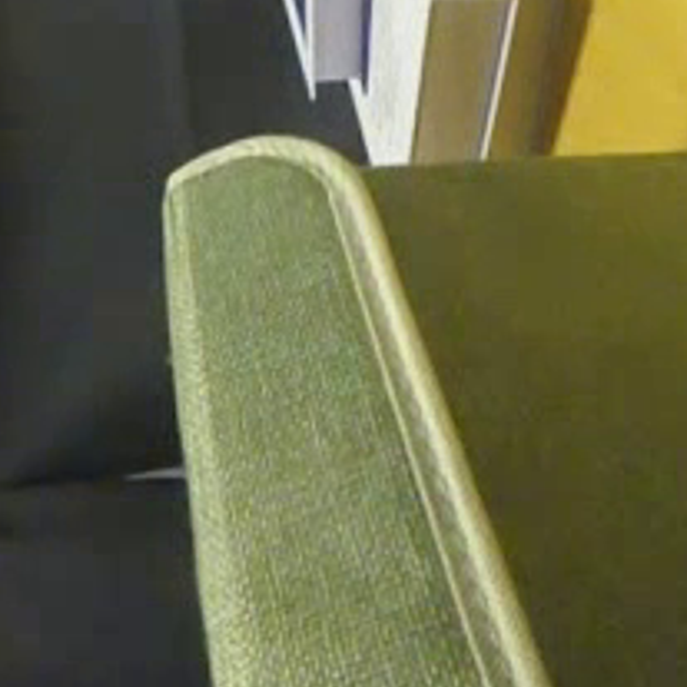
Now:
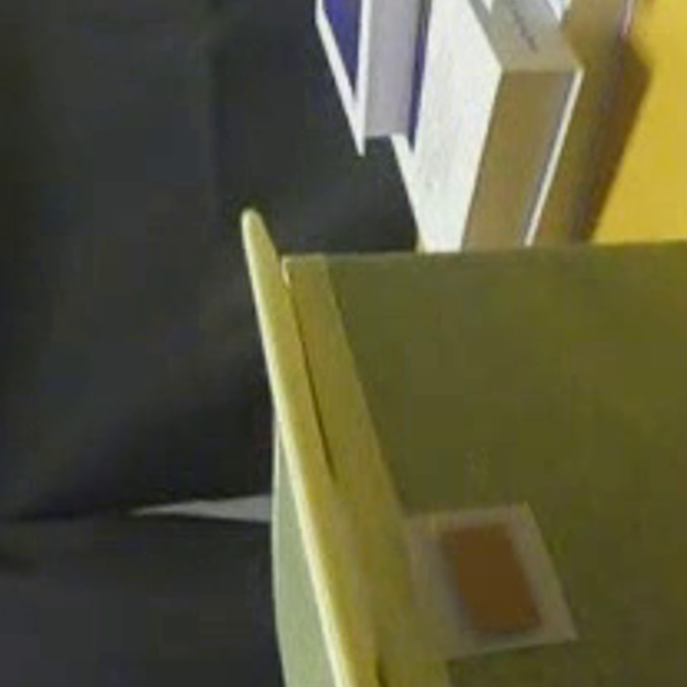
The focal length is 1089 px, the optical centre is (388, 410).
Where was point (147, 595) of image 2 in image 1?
[134, 559]
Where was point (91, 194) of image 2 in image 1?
[66, 155]
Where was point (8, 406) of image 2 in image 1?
out of view
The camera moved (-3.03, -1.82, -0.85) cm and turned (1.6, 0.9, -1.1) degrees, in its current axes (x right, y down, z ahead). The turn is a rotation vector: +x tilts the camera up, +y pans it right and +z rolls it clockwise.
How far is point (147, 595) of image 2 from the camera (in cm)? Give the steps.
Same point in image 1: (134, 559)
Lens distortion: too large to triangulate
Estimated depth ≈ 108.9 cm
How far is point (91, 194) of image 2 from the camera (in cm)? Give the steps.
Same point in image 1: (66, 155)
Lens distortion: too large to triangulate
Estimated depth ≈ 90.6 cm
